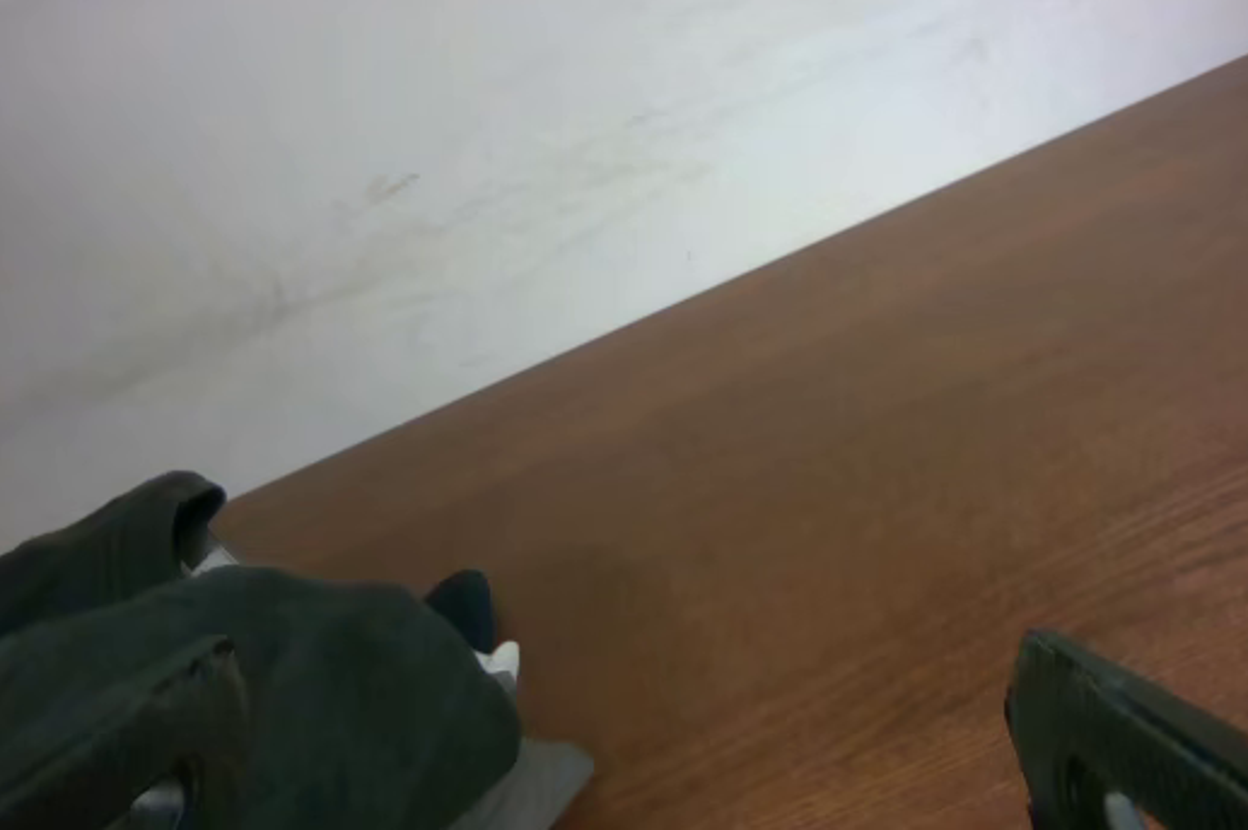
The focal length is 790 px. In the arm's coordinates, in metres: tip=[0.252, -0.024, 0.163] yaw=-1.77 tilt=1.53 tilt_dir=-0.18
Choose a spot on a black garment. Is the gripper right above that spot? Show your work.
Black garment: at (382, 725)
Going straight down, the gripper lands: below the image
Gap right in the image ≈ -0.096 m
Gap up in the image ≈ 0.071 m
Image right, in the arm's axes = (cos(yaw), sin(yaw)) = (cos(-1.77), sin(-1.77)) = (-0.198, -0.980)
Image up, in the arm's axes = (-sin(yaw), cos(yaw)) = (0.980, -0.198)
Move = gap right × image right + gap up × image up = -0.096 × (-0.198, -0.980) + 0.071 × (0.980, -0.198) = (0.089, 0.080) m
New position = tip + move = (0.252, -0.024) + (0.089, 0.080) = (0.341, 0.056) m
Distance to move = √(0.089² + 0.080²) = 0.120 m
Lined up (within 0.02 m)? 0.120 ≥ 0.02, so no
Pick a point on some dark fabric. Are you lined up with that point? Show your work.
Dark fabric: at (474, 592)
Going straight down, the gripper lands: below the image
Gap right in the image ≈ -0.140 m
Gap up in the image ≈ 0.222 m
Image right, in the arm's axes = (cos(yaw), sin(yaw)) = (cos(-1.77), sin(-1.77)) = (-0.198, -0.980)
Image up, in the arm's axes = (-sin(yaw), cos(yaw)) = (0.980, -0.198)
Move = gap right × image right + gap up × image up = -0.140 × (-0.198, -0.980) + 0.222 × (0.980, -0.198) = (0.245, 0.093) m
New position = tip + move = (0.252, -0.024) + (0.245, 0.093) = (0.497, 0.069) m
Distance to move = √(0.245² + 0.093²) = 0.262 m
Lined up (within 0.02 m)? 0.262 ≥ 0.02, so no
